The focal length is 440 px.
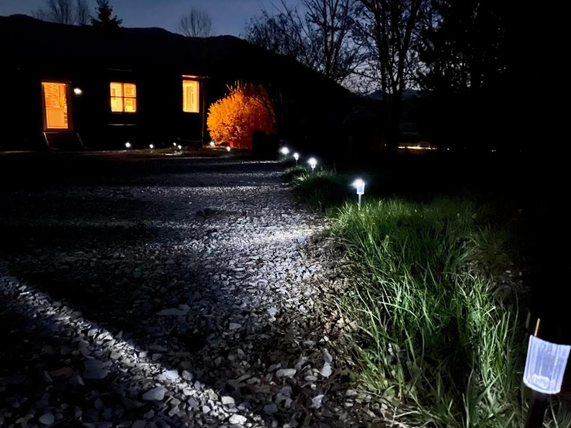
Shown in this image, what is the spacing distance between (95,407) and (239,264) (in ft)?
7.59

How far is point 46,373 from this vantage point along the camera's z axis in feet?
8.05

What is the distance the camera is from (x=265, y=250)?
490 centimetres

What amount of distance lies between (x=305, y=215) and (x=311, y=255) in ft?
7.13

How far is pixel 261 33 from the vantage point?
19261 millimetres

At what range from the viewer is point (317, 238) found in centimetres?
527

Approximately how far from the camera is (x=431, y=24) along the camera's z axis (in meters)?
13.5

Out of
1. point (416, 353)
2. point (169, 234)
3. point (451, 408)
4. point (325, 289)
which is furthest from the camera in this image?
point (169, 234)

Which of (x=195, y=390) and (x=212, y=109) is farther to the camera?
(x=212, y=109)

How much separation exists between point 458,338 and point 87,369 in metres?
2.21

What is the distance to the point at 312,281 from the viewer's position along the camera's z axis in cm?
402

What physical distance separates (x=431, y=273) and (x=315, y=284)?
45.2 inches

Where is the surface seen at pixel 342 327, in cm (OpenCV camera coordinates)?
(40, 81, 310)

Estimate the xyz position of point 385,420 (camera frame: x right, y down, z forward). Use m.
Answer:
(0.49, 1.02, 2.15)

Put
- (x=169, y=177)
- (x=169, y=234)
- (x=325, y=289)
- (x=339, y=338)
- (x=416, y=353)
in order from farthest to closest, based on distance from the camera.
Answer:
(x=169, y=177), (x=169, y=234), (x=325, y=289), (x=339, y=338), (x=416, y=353)

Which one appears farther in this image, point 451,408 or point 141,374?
point 141,374

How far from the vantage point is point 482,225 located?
16.2 ft

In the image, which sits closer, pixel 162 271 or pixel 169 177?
pixel 162 271

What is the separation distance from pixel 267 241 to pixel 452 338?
297cm

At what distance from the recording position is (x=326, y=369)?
2607 millimetres

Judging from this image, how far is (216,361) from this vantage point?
8.80 ft

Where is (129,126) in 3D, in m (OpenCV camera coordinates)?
(-7.09, -3.96, 19.87)

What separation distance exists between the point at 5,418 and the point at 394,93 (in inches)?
584
